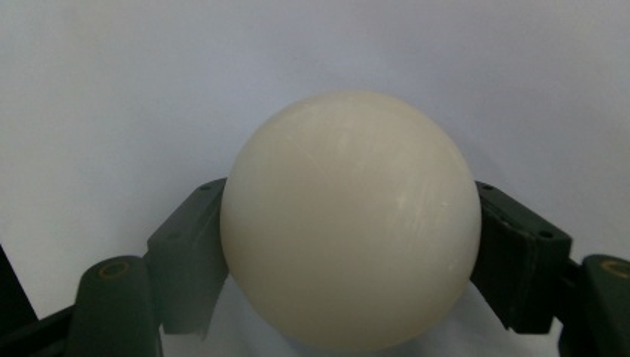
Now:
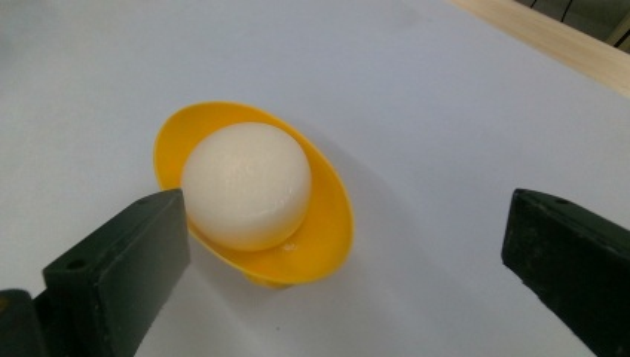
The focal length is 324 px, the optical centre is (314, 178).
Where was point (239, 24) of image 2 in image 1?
out of view
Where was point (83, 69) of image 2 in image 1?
out of view
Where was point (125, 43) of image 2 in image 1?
out of view
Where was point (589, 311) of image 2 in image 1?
on the gripper
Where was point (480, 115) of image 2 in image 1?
out of view
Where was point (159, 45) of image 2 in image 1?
out of view
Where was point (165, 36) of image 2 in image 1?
out of view
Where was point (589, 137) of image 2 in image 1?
out of view
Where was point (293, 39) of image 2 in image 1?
out of view
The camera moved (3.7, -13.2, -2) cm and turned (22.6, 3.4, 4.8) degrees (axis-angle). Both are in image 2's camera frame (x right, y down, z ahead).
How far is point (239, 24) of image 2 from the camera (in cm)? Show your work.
Match in image 1: out of view, so can't triangulate
Depth by eye ≈ 31.2 cm
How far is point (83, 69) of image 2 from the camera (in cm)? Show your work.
Match in image 1: out of view, so can't triangulate
Depth by eye ≈ 29.0 cm
